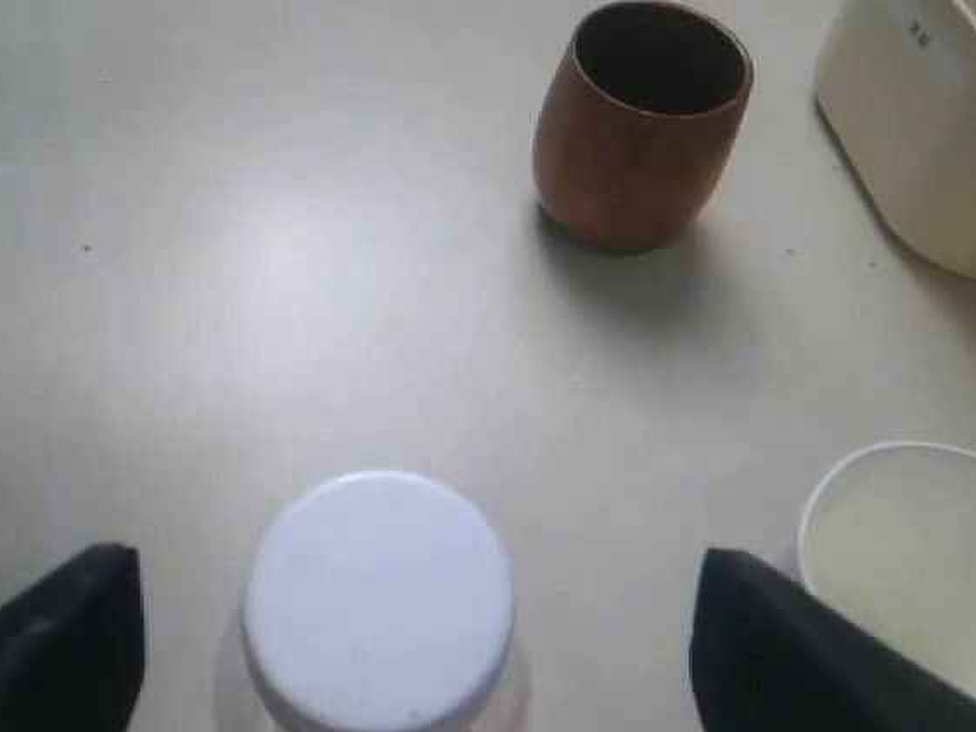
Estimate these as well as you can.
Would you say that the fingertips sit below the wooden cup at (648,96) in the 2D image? Yes.
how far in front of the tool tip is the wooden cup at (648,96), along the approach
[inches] About 10.2 in.
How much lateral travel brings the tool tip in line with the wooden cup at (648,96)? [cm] About 9.1 cm to the right.
